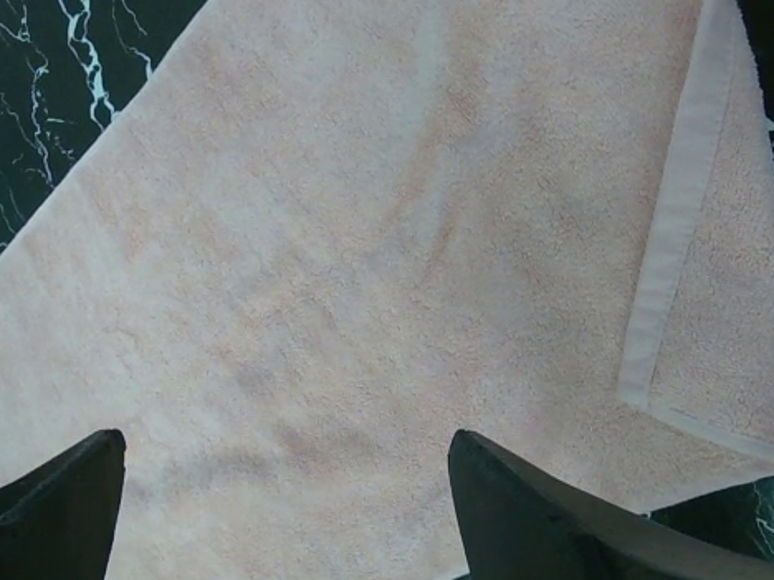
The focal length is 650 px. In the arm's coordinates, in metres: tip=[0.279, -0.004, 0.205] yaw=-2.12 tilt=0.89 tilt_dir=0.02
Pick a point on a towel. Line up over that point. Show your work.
Towel: at (409, 202)
Spot straight below the gripper: (510, 348)
Error right in the image ≈ -0.051 m
Error up in the image ≈ 0.070 m
Image right, in the arm's axes = (cos(yaw), sin(yaw)) = (cos(-2.12), sin(-2.12)) = (-0.522, -0.853)
Image up, in the arm's axes = (-sin(yaw), cos(yaw)) = (0.853, -0.522)
Move = error right × image right + error up × image up = -0.051 × (-0.522, -0.853) + 0.070 × (0.853, -0.522) = (0.086, 0.007) m
New position = tip + move = (0.279, -0.004) + (0.086, 0.007) = (0.365, 0.003) m
Length of the move = √(0.086² + 0.007²) = 0.086 m
Already lined up (within 0.02 m)? 0.086 ≥ 0.02, so no
